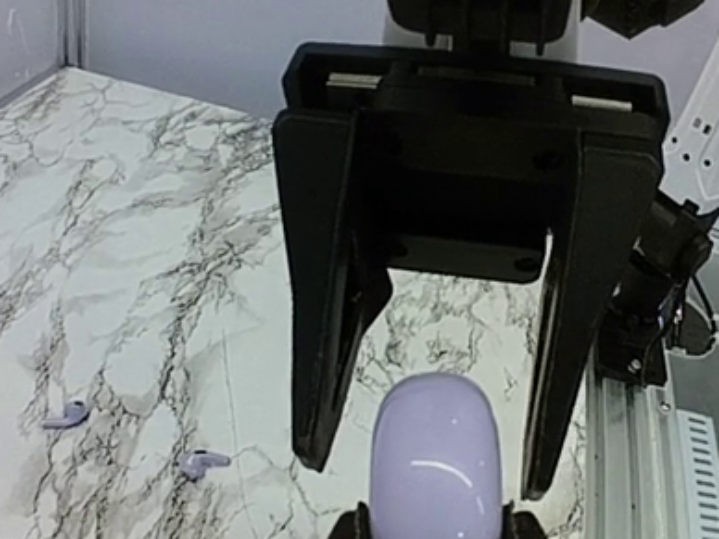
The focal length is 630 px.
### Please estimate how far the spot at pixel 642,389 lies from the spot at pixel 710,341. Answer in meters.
Approximately 0.124 meters.

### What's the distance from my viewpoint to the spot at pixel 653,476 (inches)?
Approximately 17.1 inches.

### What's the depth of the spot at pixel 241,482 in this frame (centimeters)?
Approximately 39.0 centimeters.

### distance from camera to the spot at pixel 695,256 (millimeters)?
Approximately 466 millimeters.

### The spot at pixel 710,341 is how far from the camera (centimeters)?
Approximately 55.8 centimeters.

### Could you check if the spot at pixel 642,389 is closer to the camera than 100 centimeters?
Yes.

